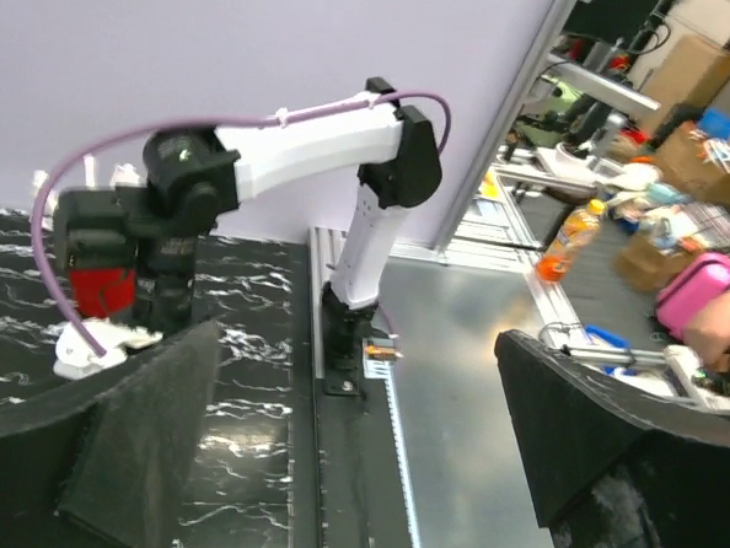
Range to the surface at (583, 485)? around 3.6 inches
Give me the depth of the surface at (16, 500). around 2.4 inches
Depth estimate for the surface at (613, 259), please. around 98.4 inches
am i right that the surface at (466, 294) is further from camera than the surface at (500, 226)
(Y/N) N
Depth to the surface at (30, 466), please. around 2.5 inches
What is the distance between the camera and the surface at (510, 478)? around 29.2 inches
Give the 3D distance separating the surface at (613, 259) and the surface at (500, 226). around 62.0 inches
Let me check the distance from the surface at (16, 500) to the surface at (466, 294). around 39.5 inches
